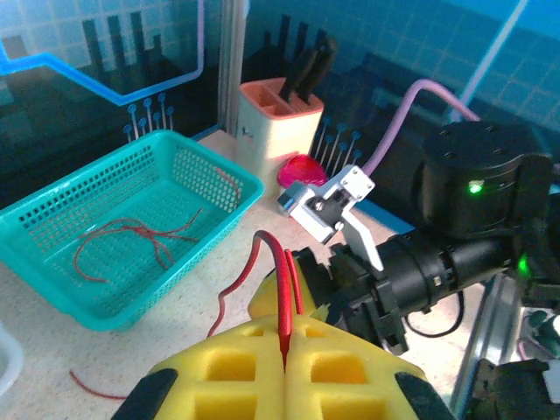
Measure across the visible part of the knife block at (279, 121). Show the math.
True span: about 23.6 cm
Opposite edges: (274, 194), (283, 78)
Apparent span = sqrt((283 - 274)^2 + (194 - 78)^2) = 116 px
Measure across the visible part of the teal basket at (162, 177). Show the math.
True span: about 35.5 cm
Opposite edges: (40, 293), (197, 144)
Apparent span = sqrt((197 - 40)^2 + (293 - 144)^2) = 216 px
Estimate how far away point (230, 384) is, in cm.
5.9
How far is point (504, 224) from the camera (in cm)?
22.2
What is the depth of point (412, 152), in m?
0.674
